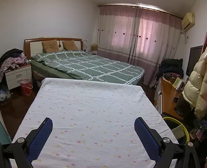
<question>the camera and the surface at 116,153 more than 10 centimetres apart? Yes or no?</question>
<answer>yes</answer>
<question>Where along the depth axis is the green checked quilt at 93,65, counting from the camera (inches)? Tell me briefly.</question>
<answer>The z-distance from the camera to the green checked quilt at 93,65 is 73.5 inches.</answer>
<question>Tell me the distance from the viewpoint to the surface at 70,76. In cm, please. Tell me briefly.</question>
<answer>Relative to the camera, the surface at 70,76 sits at a depth of 124.7 centimetres.</answer>
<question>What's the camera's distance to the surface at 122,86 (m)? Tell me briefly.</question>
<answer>The camera is separated from the surface at 122,86 by 0.628 metres.</answer>
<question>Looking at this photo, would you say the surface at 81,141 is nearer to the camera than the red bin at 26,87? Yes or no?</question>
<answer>yes</answer>
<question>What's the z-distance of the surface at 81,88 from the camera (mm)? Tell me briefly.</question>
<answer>Measured from the camera, the surface at 81,88 is 547 millimetres away.</answer>
